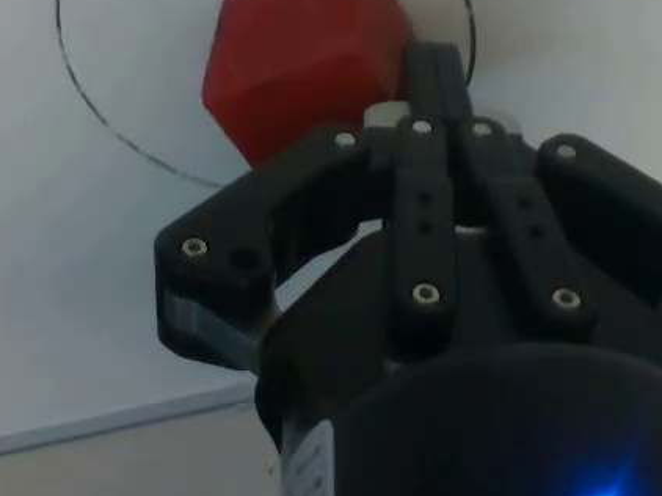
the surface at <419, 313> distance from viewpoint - 13.2 centimeters
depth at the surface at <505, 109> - 32.7 centimeters
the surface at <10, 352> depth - 45.8 centimeters
